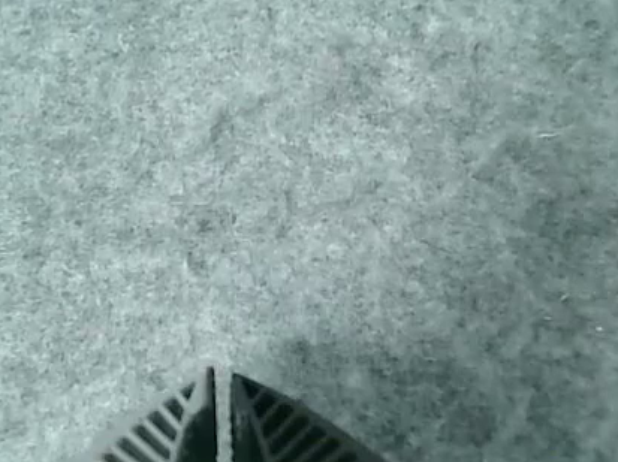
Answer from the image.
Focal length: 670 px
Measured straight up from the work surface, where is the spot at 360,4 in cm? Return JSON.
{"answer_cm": 0.0}

